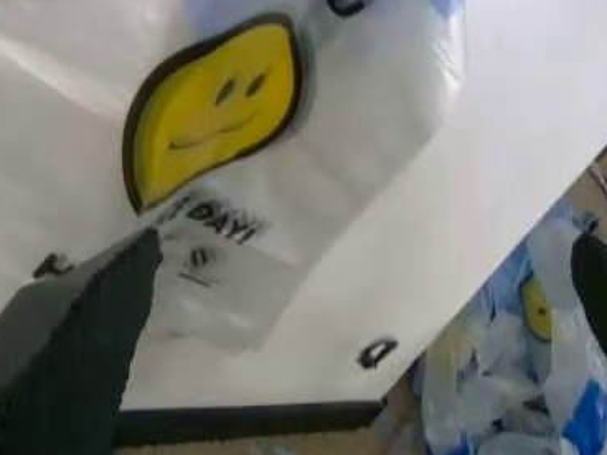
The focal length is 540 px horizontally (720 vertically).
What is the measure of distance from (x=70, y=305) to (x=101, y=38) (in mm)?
193

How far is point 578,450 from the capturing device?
67.5 centimetres

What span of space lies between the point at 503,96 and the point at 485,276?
272mm

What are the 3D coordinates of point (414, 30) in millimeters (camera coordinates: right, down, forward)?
(72, -94, 345)

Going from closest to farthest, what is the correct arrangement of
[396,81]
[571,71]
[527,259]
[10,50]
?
[10,50], [396,81], [571,71], [527,259]

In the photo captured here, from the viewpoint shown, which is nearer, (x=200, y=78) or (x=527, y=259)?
(x=200, y=78)

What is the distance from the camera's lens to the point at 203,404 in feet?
2.06

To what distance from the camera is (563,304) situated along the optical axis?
74.2 cm

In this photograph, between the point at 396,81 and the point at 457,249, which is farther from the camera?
the point at 457,249

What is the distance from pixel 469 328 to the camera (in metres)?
0.83

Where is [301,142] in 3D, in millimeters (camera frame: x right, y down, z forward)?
(-1, -47, 400)

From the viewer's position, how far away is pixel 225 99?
1.027 ft

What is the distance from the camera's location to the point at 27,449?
0.08 meters

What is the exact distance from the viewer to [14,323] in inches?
3.55

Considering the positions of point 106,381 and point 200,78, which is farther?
point 200,78

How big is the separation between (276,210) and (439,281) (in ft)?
1.04

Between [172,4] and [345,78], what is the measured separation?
0.14 metres

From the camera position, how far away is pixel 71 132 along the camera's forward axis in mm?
272

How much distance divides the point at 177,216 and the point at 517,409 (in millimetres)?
626

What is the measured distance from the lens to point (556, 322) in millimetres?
735

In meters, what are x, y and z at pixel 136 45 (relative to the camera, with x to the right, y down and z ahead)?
(-0.080, -0.066, 0.262)

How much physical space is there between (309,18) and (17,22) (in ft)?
0.56

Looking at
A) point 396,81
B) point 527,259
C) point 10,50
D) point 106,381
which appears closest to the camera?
point 106,381
